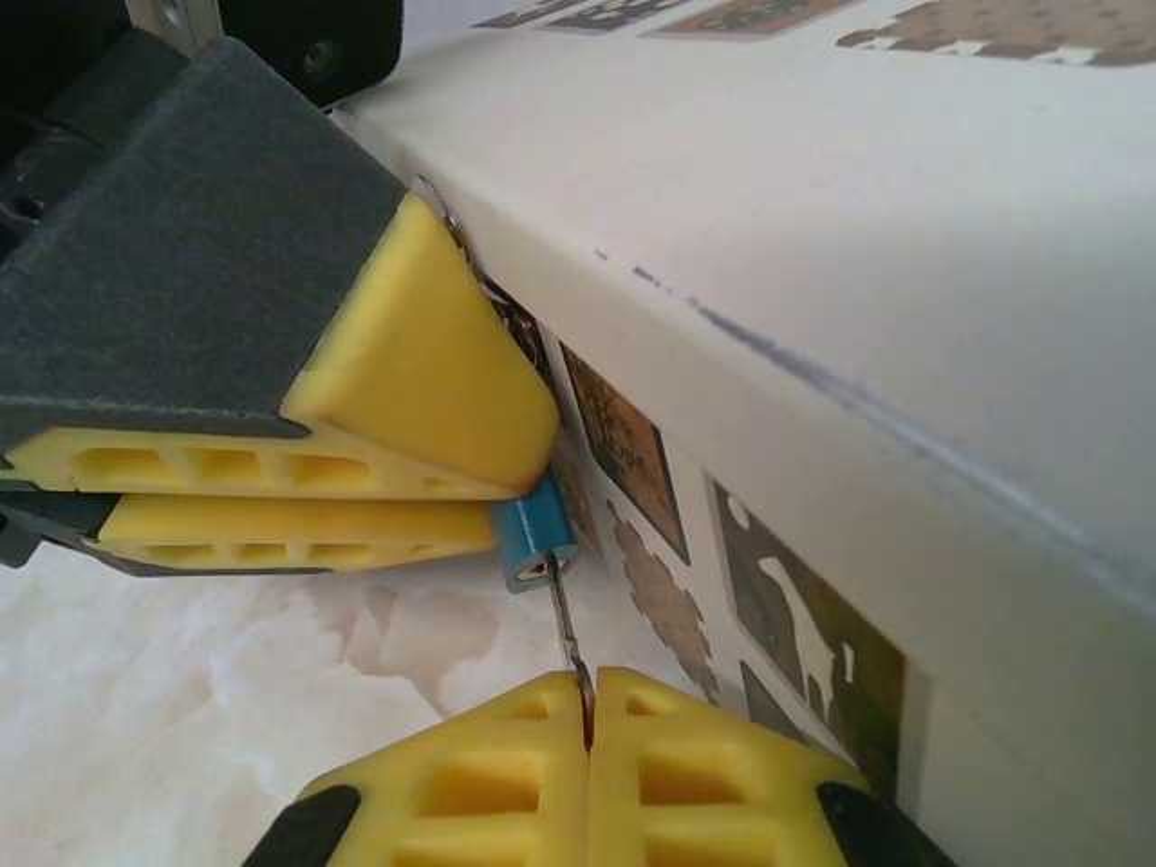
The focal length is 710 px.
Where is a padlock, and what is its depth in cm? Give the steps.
Location: (535, 539)
Edge pixels: (495, 544), (569, 520)
Size in the image = sqrt((569 - 495)^2 + (544 - 520)^2) = 78 px
True size ≈ 1.2 cm
Depth = focal length * true size / size in the image = 710 * 1.2 / 78 = 10.9 cm
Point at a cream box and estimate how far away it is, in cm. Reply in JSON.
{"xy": [940, 289], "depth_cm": 4.7}
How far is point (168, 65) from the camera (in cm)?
9.4
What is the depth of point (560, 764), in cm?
6.8
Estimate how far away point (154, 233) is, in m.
0.078
